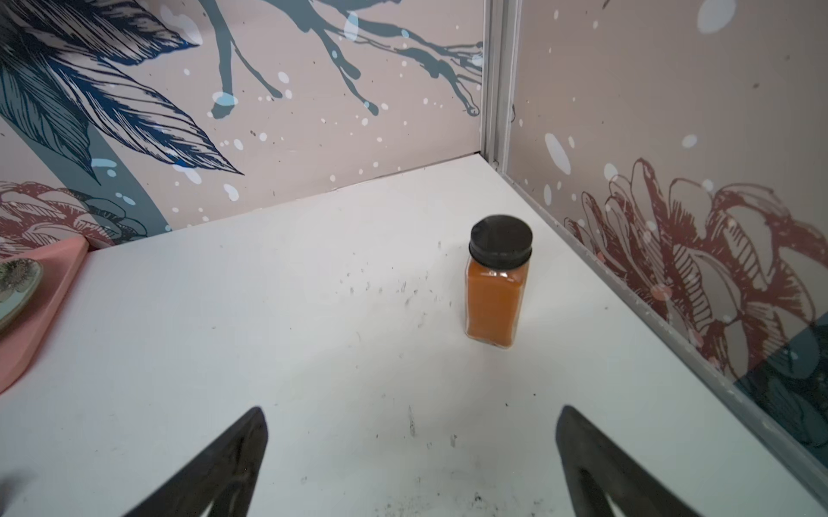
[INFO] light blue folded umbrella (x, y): Not in frame
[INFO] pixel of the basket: Not in view
